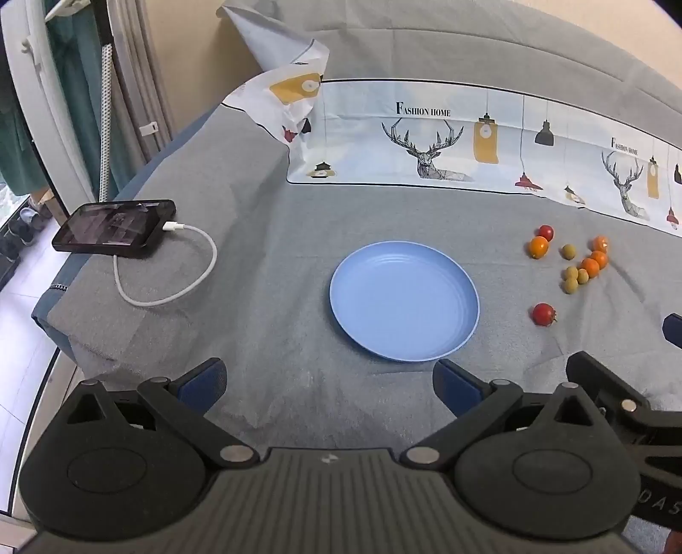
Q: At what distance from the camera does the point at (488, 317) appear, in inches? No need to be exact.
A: The point at (488, 317) sits about 15 in away.
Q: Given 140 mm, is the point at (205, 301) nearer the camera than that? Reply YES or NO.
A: NO
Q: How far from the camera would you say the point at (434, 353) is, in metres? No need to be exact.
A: It's roughly 0.36 m from the lens.
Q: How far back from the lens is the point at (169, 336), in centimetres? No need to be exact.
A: About 26 cm from the camera.
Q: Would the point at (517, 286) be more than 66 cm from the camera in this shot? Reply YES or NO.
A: NO
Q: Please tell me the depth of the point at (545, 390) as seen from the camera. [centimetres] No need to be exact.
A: Close to 31 cm.
